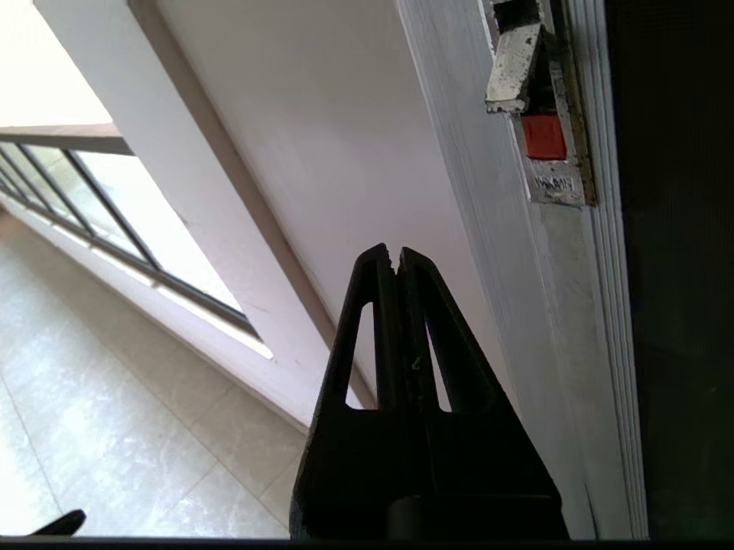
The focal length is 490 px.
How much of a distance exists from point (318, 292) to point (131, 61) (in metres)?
0.553

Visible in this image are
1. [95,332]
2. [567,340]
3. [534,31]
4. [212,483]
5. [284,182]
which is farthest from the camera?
[95,332]

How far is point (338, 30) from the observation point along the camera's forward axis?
1.723 ft

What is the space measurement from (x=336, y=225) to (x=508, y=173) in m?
0.631

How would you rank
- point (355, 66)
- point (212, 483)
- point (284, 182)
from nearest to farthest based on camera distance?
point (355, 66) → point (284, 182) → point (212, 483)

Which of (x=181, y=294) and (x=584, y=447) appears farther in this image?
(x=181, y=294)

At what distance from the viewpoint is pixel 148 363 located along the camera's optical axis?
2723 mm

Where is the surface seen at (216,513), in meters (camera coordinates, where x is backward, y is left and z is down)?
(-1.813, 0.564, 0.894)

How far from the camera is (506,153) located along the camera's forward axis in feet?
0.590

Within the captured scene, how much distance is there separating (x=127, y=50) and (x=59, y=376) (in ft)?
9.285

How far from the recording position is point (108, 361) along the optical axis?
291.3 centimetres

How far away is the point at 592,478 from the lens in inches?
11.82

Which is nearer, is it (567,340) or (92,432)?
(567,340)

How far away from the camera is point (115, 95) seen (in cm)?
99.4

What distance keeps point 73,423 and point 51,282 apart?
220.8 centimetres

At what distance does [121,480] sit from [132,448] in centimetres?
16.8

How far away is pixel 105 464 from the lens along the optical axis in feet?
7.338

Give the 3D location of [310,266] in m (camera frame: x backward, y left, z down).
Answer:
(-0.998, 0.117, -0.016)

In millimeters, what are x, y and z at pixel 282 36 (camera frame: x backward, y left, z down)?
(-594, 103, -290)

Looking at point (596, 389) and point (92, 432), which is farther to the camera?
point (92, 432)

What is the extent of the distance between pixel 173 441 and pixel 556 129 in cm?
237.4

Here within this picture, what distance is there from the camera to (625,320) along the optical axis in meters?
0.192

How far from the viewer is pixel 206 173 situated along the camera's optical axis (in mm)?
953
